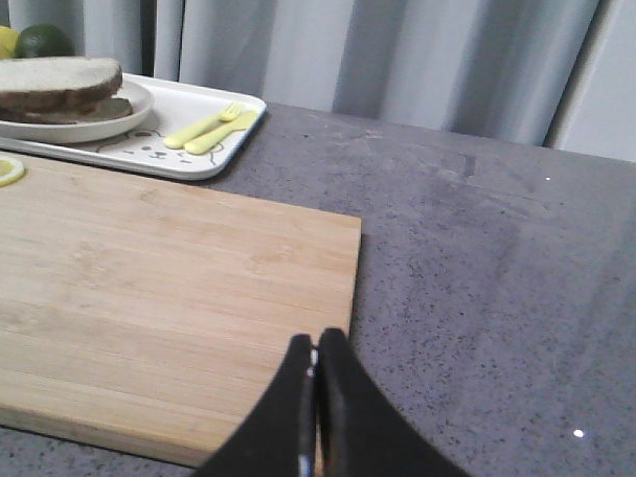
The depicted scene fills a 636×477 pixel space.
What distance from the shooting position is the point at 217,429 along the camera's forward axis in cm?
23.4

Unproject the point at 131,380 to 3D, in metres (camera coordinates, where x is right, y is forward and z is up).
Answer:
(-0.090, 0.251, -0.068)

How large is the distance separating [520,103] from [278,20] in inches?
14.09

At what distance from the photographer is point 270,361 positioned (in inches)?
10.73

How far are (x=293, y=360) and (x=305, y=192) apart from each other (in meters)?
0.399

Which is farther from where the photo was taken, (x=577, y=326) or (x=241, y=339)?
(x=577, y=326)

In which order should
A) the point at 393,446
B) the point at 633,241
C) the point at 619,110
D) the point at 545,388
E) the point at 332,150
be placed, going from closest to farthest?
1. the point at 393,446
2. the point at 545,388
3. the point at 633,241
4. the point at 332,150
5. the point at 619,110

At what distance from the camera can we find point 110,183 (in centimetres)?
41.7

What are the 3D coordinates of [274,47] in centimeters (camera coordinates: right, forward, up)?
(-6.3, 74.5, 27.7)

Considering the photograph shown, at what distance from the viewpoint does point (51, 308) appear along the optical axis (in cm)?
28.5

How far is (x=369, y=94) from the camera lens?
75.0cm

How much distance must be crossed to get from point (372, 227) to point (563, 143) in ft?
1.341

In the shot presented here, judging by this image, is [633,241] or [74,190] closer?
[74,190]

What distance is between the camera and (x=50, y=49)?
2.053 ft

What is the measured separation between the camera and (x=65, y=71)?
51.8 cm

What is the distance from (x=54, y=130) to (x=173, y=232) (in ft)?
0.660

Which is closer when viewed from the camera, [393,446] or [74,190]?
[393,446]

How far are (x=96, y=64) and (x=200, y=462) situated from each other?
1.495ft

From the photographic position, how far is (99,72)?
0.521 meters

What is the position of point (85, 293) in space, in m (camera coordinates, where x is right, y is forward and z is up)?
(-0.134, 0.299, -0.032)

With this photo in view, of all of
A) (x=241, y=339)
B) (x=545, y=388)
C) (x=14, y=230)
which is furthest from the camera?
(x=14, y=230)

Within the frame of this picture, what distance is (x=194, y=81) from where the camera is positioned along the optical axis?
738 millimetres

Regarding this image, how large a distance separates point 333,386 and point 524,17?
73.2cm
